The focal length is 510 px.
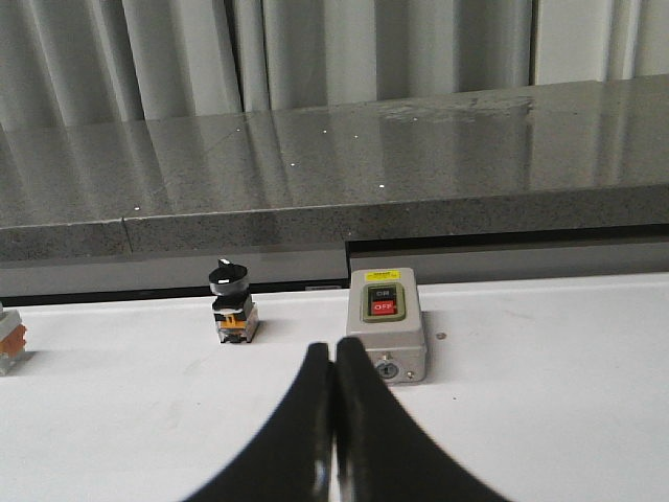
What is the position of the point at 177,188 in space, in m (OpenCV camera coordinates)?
(-0.181, -0.059, 0.606)

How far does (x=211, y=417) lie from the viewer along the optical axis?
1.261 ft

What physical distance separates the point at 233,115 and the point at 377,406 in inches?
40.61

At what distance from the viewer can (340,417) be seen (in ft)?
0.294

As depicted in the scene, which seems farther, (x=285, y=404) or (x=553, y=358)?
(x=553, y=358)

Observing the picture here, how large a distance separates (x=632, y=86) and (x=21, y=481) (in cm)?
102.3

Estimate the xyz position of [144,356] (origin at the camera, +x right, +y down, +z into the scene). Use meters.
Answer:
(-0.167, 0.105, 0.465)

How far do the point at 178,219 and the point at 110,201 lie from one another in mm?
123

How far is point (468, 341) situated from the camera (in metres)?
0.435

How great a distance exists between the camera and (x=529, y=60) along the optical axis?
3.372 ft

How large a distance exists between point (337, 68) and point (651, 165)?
2.340 feet

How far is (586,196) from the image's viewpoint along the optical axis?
18.43 inches

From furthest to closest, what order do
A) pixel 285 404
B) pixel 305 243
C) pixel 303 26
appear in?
pixel 303 26, pixel 305 243, pixel 285 404

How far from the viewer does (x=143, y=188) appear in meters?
0.620

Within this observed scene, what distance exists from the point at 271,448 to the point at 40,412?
1.360ft

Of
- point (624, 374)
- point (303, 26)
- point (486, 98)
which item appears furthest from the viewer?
point (303, 26)

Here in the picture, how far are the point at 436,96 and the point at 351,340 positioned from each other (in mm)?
996

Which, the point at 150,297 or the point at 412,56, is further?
the point at 412,56

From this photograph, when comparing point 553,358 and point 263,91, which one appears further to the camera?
point 263,91

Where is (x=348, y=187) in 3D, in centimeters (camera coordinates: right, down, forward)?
(1.9, -5.4, 54.5)

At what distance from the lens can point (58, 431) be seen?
0.386 metres

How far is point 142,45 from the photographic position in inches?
41.70

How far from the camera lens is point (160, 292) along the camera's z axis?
1.868ft
